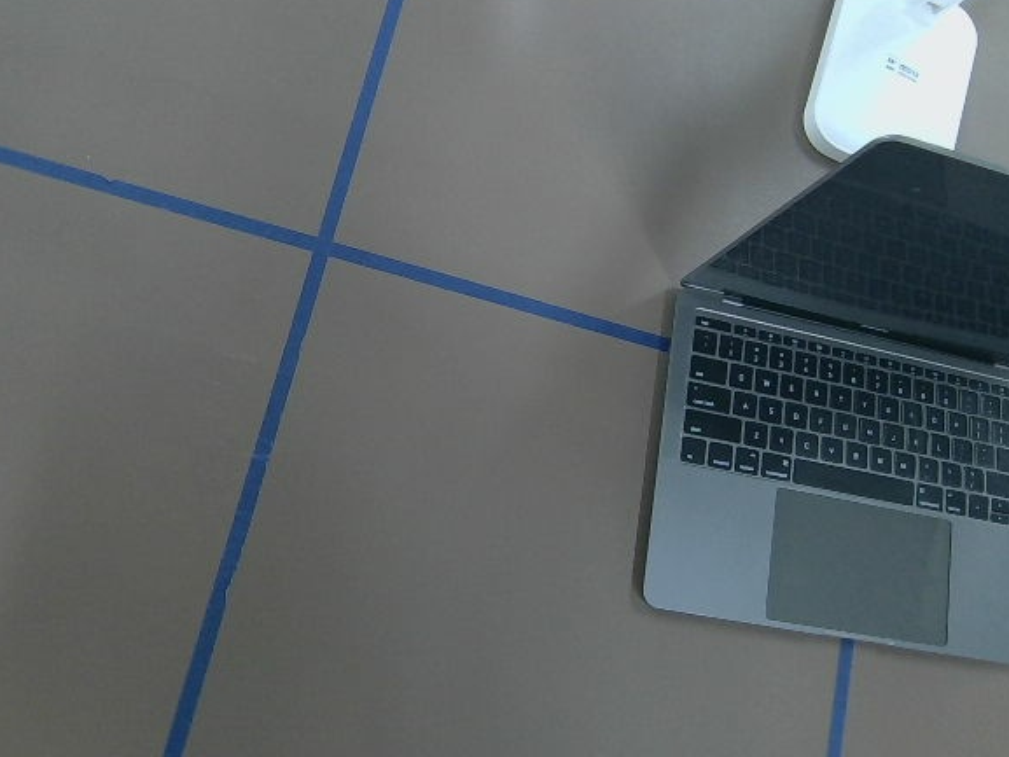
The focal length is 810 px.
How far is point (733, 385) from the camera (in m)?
0.555
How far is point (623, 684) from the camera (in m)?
0.507
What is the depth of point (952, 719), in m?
0.548
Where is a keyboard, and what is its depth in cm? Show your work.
Position in the image: (807, 411)
Edge pixels: (849, 493), (876, 354)
Span in the image = √((876 - 849)² + (493 - 354)²) = 142 px
Physical span ≈ 10.3 cm
Depth = focal length · physical span / span in the image = 810 · 10.3 / 142 = 58.8 cm
